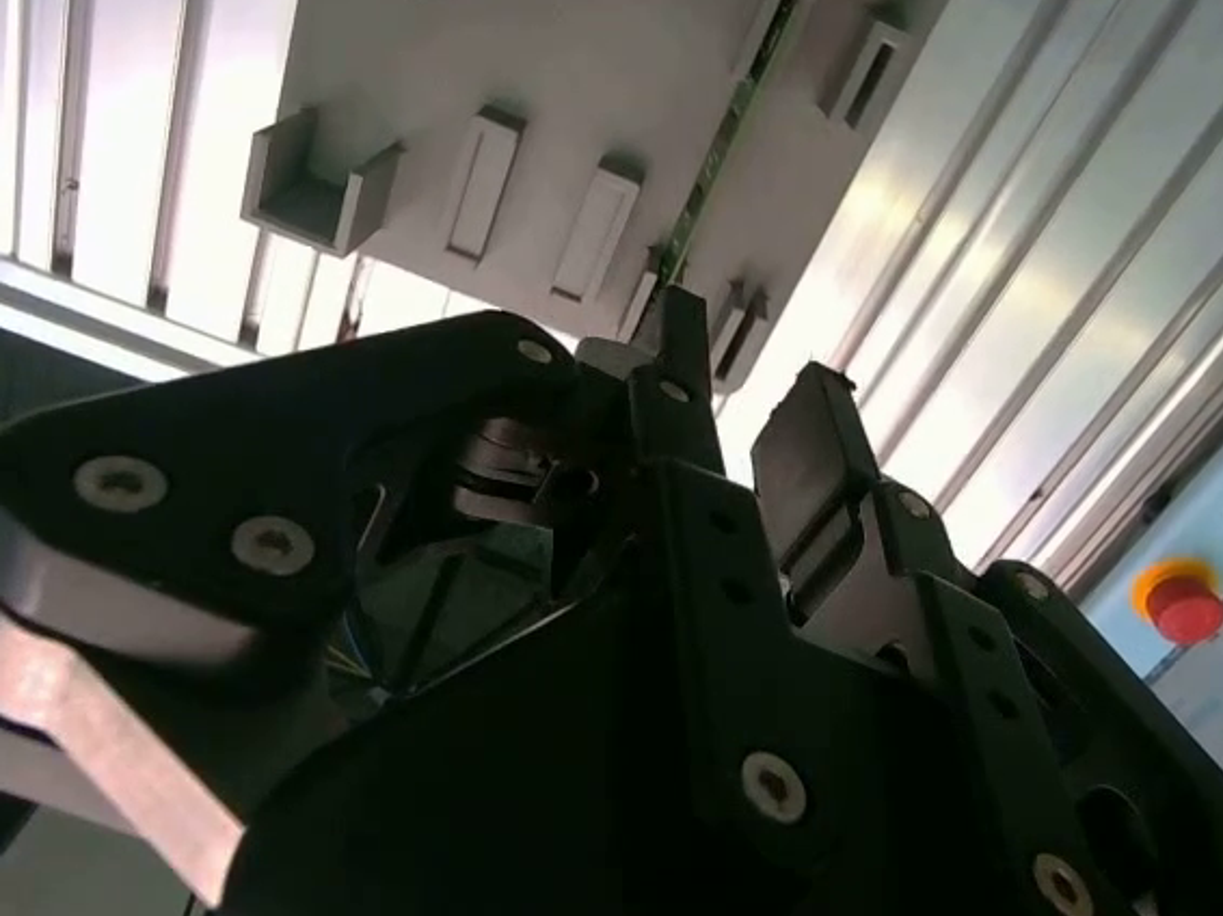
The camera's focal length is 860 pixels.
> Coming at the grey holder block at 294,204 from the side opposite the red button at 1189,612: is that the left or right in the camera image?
left
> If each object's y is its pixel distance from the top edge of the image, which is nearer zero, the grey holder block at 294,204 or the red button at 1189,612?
the grey holder block
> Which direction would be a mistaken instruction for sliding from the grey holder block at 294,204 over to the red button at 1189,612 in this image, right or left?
left
